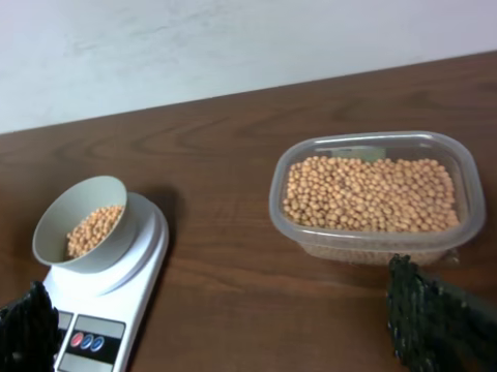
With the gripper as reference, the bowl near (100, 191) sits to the left.
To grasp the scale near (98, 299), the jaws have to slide left.
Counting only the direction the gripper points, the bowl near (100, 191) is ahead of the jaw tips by 30.6 centimeters.
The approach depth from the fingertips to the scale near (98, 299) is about 21.0 centimeters.
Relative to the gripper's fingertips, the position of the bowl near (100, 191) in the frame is higher.
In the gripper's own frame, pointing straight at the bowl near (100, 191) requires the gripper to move down.
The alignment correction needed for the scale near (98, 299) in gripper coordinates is 12.3 centimeters to the left and 19.7 centimeters down.
